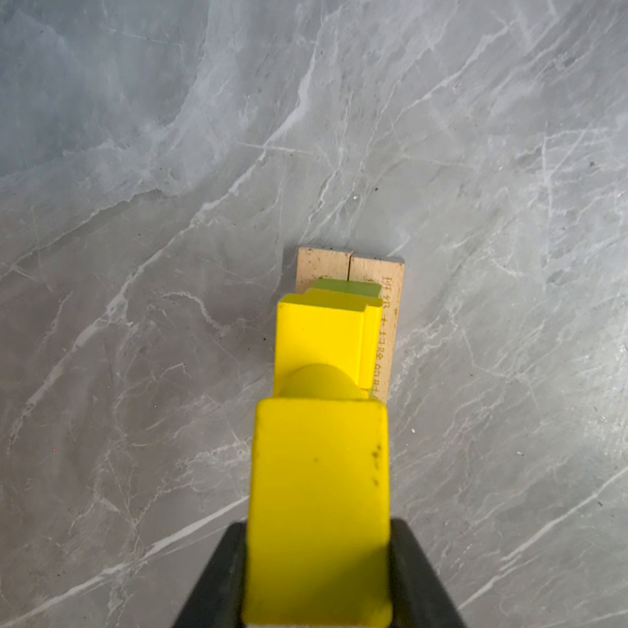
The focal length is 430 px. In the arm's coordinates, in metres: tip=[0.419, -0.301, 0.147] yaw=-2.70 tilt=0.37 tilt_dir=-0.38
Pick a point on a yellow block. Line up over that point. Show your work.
Yellow block: at (321, 507)
Going straight down, the gripper lands at: (314, 549)
Offset right in the image: about 0.002 m
Offset up in the image: about 0.013 m
Image right, in the arm's axes = (cos(yaw), sin(yaw)) = (cos(-2.70), sin(-2.70)) = (-0.904, -0.427)
Image up, in the arm's axes = (-sin(yaw), cos(yaw)) = (0.427, -0.904)
Move = offset right * image right + offset up * image up = 0.002 * (-0.904, -0.427) + 0.013 * (0.427, -0.904) = (0.004, -0.013) m
Goal = tip + move = (0.419, -0.301) + (0.004, -0.013) = (0.423, -0.314) m
Length of the move = sqrt(0.004^2 + (-0.013)^2) = 0.014 m
Lined up already (within 0.02 m)? 0.014 < 0.02, so yes
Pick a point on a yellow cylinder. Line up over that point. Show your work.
Yellow cylinder: at (321, 382)
Going straight down, the gripper lands at: (314, 549)
Offset right in the image: about -0.008 m
Offset up in the image: about 0.020 m
Image right, in the arm's axes = (cos(yaw), sin(yaw)) = (cos(-2.70), sin(-2.70)) = (-0.904, -0.427)
Image up, in the arm's axes = (-sin(yaw), cos(yaw)) = (0.427, -0.904)
Move = offset right * image right + offset up * image up = -0.008 * (-0.904, -0.427) + 0.020 * (0.427, -0.904) = (0.016, -0.015) m
Goal = tip + move = (0.419, -0.301) + (0.016, -0.015) = (0.435, -0.316) m
Length of the move = sqrt(0.016^2 + (-0.015)^2) = 0.022 m
Lined up already (within 0.02 m)? 0.022 >= 0.02, so no
